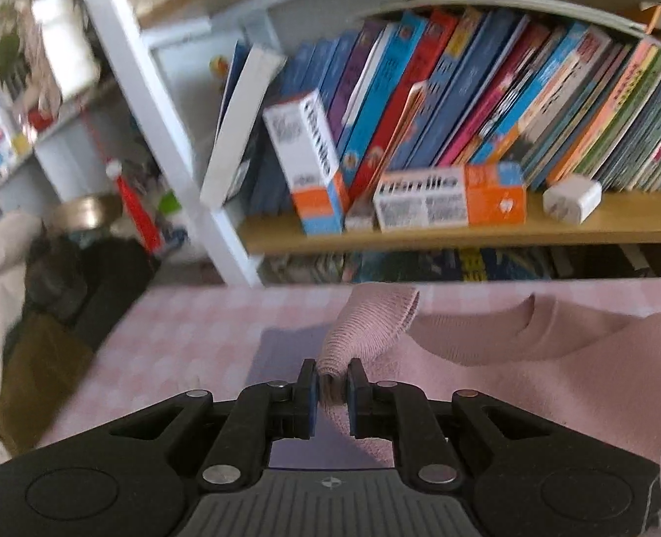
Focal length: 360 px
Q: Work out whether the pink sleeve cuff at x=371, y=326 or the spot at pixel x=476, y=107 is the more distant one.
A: Between the pink sleeve cuff at x=371, y=326 and the spot at pixel x=476, y=107, the object deeper in the scene is the spot at pixel x=476, y=107.
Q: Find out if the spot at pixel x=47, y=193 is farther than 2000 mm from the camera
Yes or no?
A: No.
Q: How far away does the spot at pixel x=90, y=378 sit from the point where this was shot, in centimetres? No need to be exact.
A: The camera is separated from the spot at pixel x=90, y=378 by 38 cm.
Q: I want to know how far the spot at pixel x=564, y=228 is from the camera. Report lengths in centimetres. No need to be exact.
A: Seen from the camera, the spot at pixel x=564, y=228 lies at a depth of 28 cm.
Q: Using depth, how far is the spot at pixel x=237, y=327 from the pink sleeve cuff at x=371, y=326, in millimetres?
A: Going straight from the spot at pixel x=237, y=327 to the pink sleeve cuff at x=371, y=326 covers 254 mm.
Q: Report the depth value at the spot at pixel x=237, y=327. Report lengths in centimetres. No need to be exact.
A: The spot at pixel x=237, y=327 is at a depth of 37 cm.
